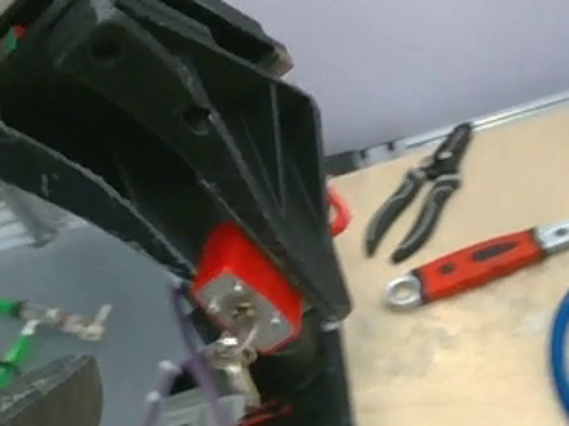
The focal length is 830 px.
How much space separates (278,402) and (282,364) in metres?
0.035

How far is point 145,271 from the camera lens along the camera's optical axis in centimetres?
79.5

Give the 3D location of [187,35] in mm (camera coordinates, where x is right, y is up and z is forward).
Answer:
(-27, 50, 239)

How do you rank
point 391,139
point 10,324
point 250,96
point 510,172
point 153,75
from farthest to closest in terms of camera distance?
point 391,139, point 10,324, point 510,172, point 250,96, point 153,75

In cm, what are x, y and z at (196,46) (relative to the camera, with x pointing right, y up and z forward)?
(-2.5, 4.8, 24.3)

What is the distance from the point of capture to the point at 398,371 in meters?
0.626

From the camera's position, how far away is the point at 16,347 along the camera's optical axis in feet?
2.538

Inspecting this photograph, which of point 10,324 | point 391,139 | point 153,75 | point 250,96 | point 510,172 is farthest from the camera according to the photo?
point 391,139

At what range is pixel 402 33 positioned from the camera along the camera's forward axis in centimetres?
79.3

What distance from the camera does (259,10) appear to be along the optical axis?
77.4 centimetres

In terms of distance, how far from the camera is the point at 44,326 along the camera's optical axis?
787 mm

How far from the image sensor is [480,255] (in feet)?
2.157

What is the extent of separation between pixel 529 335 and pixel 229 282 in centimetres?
42.0

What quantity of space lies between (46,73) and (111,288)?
57.6cm

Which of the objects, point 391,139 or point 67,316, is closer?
point 67,316

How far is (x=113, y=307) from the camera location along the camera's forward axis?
0.775 metres

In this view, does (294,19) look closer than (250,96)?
No

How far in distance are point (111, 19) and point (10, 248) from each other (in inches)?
28.85

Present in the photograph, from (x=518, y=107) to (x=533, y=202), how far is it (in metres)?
0.150

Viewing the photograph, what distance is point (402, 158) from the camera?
0.798 meters

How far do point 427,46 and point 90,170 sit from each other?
1.985 feet

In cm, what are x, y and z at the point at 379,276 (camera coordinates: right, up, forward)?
(8.2, -5.4, 69.9)

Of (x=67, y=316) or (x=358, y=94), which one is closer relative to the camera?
(x=67, y=316)
